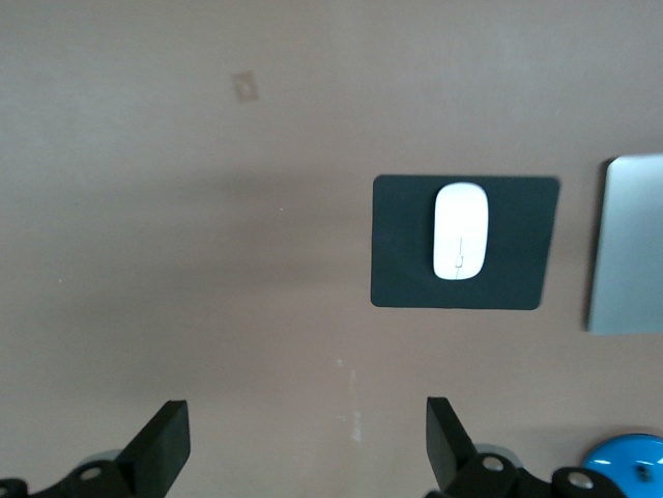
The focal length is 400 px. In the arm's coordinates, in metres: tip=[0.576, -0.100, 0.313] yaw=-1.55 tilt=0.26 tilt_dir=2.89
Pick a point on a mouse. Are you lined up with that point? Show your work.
Mouse: pixel (461, 202)
Going straight down, the gripper lands at: (344, 216)
Gap right in the image ≈ 0.128 m
Gap up in the image ≈ 0.018 m
Image right, in the arm's axes = (cos(yaw), sin(yaw)) = (cos(-1.55), sin(-1.55)) = (0.021, -1.000)
Image up, in the arm's axes = (-sin(yaw), cos(yaw)) = (1.000, 0.021)
Move = gap right × image right + gap up × image up = 0.128 × (0.021, -1.000) + 0.018 × (1.000, 0.021) = (0.021, -0.128) m
New position = tip + move = (0.576, -0.100) + (0.021, -0.128) = (0.597, -0.228) m
Distance to move = √(0.021² + (-0.128)²) = 0.130 m
Lined up (within 0.02 m)? 0.130 ≥ 0.02, so no
